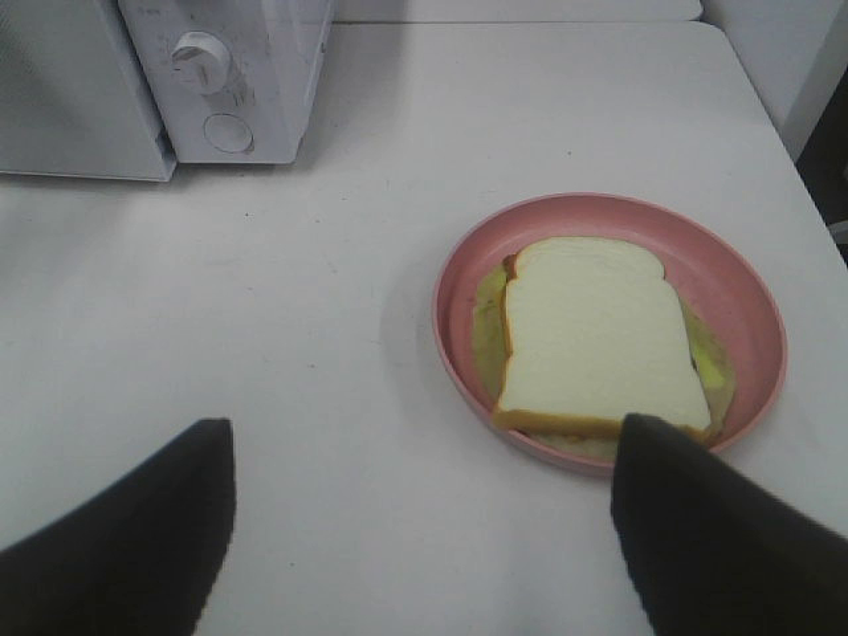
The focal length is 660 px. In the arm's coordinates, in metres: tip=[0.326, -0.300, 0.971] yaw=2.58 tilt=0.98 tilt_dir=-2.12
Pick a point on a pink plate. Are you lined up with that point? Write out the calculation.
Pink plate: pixel (710, 277)
Where the gripper would land if it went straight down: below the picture
Offset right in the picture ≈ 0.190 m
Offset up in the picture ≈ 0.214 m
Picture right, in the arm's axes = (cos(yaw), sin(yaw)) = (cos(2.58), sin(2.58)) = (-0.846, 0.533)
Picture up, in the arm's axes = (-sin(yaw), cos(yaw)) = (-0.533, -0.846)
Move = offset right × picture right + offset up × picture up = 0.190 × (-0.846, 0.533) + 0.214 × (-0.533, -0.846) = (-0.275, -0.080) m
Goal = tip + move = (0.326, -0.300) + (-0.275, -0.080) = (0.051, -0.380) m
Length of the move = √((-0.275)² + (-0.080)²) = 0.286 m
Lined up (within 0.02 m)? 0.286 ≥ 0.02, so no
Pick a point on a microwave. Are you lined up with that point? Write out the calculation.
Microwave: pixel (122, 89)
Where the gripper would land if it went straight down: below the picture
Offset right in the picture ≈ -0.210 m
Offset up in the picture ≈ 0.349 m
Picture right, in the arm's axes = (cos(yaw), sin(yaw)) = (cos(2.58), sin(2.58)) = (-0.846, 0.533)
Picture up, in the arm's axes = (-sin(yaw), cos(yaw)) = (-0.533, -0.846)
Move = offset right × picture right + offset up × picture up = -0.210 × (-0.846, 0.533) + 0.349 × (-0.533, -0.846) = (-0.008, -0.407) m
Goal = tip + move = (0.326, -0.300) + (-0.008, -0.407) = (0.318, -0.707) m
Length of the move = √((-0.008)² + (-0.407)²) = 0.407 m
Lined up (within 0.02 m)? 0.407 ≥ 0.02, so no
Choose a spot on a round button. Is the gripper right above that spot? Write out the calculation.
Round button: pixel (228, 133)
Where the gripper would land if it went straight down: below the picture
Offset right in the picture ≈ -0.143 m
Offset up in the picture ≈ 0.344 m
Picture right, in the arm's axes = (cos(yaw), sin(yaw)) = (cos(2.58), sin(2.58)) = (-0.846, 0.533)
Picture up, in the arm's axes = (-sin(yaw), cos(yaw)) = (-0.533, -0.846)
Move = offset right × picture right + offset up × picture up = -0.143 × (-0.846, 0.533) + 0.344 × (-0.533, -0.846) = (-0.062, -0.367) m
Goal = tip + move = (0.326, -0.300) + (-0.062, -0.367) = (0.264, -0.667) m
Length of the move = √((-0.062)² + (-0.367)²) = 0.372 m
Lined up (within 0.02 m)? 0.372 ≥ 0.02, so no
